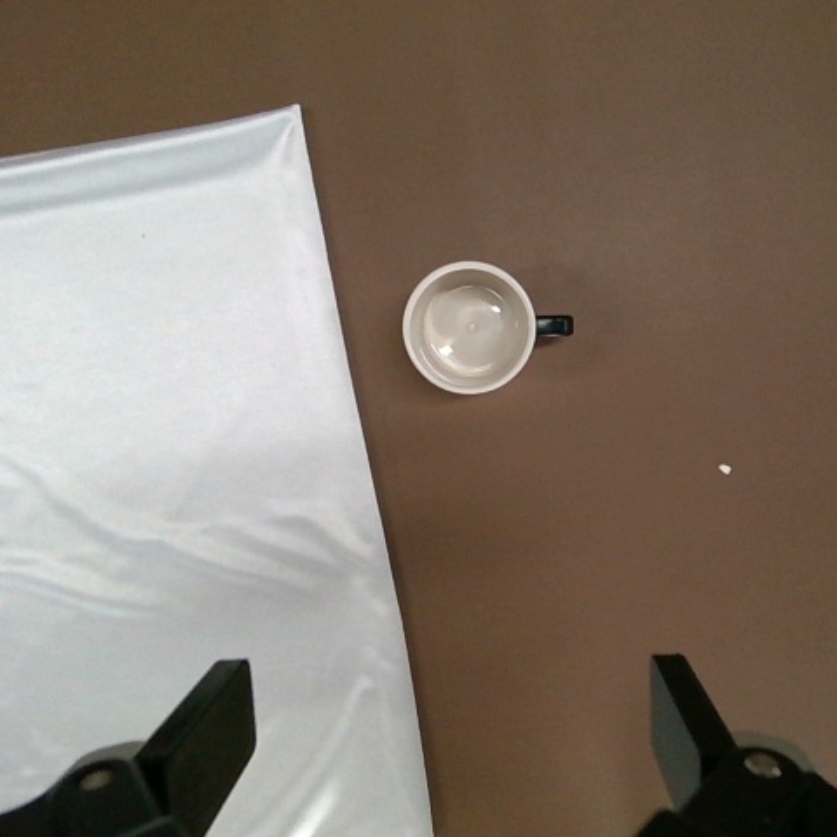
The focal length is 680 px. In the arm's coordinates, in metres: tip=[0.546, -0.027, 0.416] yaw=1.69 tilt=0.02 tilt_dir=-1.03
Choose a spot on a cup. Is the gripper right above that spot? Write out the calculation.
Cup: at (471, 323)
Going straight down, the gripper lands at: (489, 430)
Gap right in the picture ≈ -0.013 m
Gap up in the picture ≈ 0.090 m
Picture right, in the arm's axes = (cos(yaw), sin(yaw)) = (cos(1.69), sin(1.69)) = (-0.119, 0.993)
Picture up, in the arm's axes = (-sin(yaw), cos(yaw)) = (-0.993, -0.119)
Move = gap right × picture right + gap up × picture up = -0.013 × (-0.119, 0.993) + 0.090 × (-0.993, -0.119) = (-0.088, -0.024) m
New position = tip + move = (0.546, -0.027) + (-0.088, -0.024) = (0.458, -0.051) m
Distance to move = √((-0.088)² + (-0.024)²) = 0.091 m
Lined up (within 0.02 m)? 0.091 ≥ 0.02, so no
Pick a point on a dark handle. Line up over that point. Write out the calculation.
Dark handle: at (550, 323)
Going straight down, the gripper lands at: (489, 430)
Gap right in the picture ≈ 0.048 m
Gap up in the picture ≈ 0.089 m
Picture right, in the arm's axes = (cos(yaw), sin(yaw)) = (cos(1.69), sin(1.69)) = (-0.119, 0.993)
Picture up, in the arm's axes = (-sin(yaw), cos(yaw)) = (-0.993, -0.119)
Move = gap right × picture right + gap up × picture up = 0.048 × (-0.119, 0.993) + 0.089 × (-0.993, -0.119) = (-0.094, 0.037) m
New position = tip + move = (0.546, -0.027) + (-0.094, 0.037) = (0.452, 0.010) m
Distance to move = √((-0.094)² + 0.037²) = 0.101 m
Lined up before moving (within 0.02 m)? 0.101 ≥ 0.02, so no
